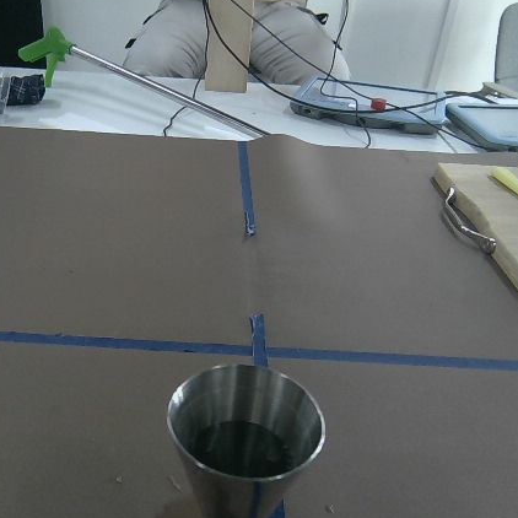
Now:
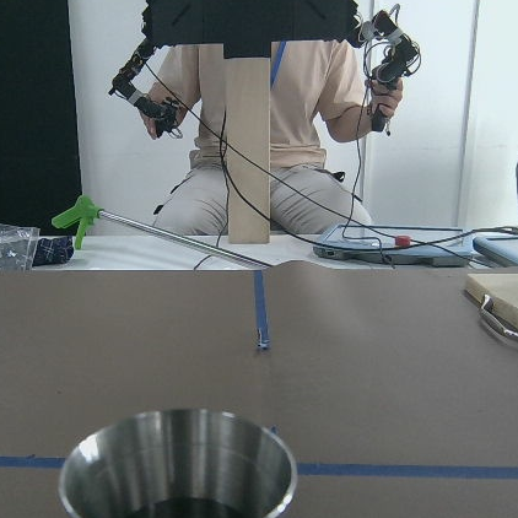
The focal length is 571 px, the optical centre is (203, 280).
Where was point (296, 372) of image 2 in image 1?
[280, 260]
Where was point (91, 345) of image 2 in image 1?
[92, 222]
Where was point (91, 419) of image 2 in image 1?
[105, 301]
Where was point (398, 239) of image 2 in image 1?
[374, 102]
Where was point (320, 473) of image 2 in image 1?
[300, 357]
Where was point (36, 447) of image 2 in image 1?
[61, 326]
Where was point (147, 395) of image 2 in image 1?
[152, 279]
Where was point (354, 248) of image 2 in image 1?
[330, 108]
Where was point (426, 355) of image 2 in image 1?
[392, 248]
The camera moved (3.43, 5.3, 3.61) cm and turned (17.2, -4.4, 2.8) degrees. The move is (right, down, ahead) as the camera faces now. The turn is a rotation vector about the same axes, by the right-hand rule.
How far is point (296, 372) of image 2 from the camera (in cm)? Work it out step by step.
Same point in image 1: (280, 260)
Lens distortion: small
With the camera's turn undone = (280, 260) rotated by (-17.2, 4.4, -2.8) degrees = (332, 431)
Shift in y = 431 - 372 = 59 px
Pixels from centre = 431 - 280 = 151 px
Depth = (focal length * move down - pixels from centre * move ahead) / shift = (571 * 5.3 - 151 * 3.61) / 59 = (3026.3 - 545.11) / 59 = 2481.19 / 59 = 42.1 cm
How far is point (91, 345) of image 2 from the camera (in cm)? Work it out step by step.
Same point in image 1: (92, 222)
Lens distortion: small
With the camera's turn undone = (92, 222) rotated by (-17.2, 4.4, -2.8) degrees = (137, 399)
Shift in y = 399 - 345 = 54 px
Pixels from centre = 399 - 280 = 119 px
Depth = (focal length * move down - pixels from centre * move ahead) / shift = (571 * 5.3 - 119 * 3.61) / 54 = (3026.3 - 429.59) / 54 = 2596.71 / 54 = 48.1 cm
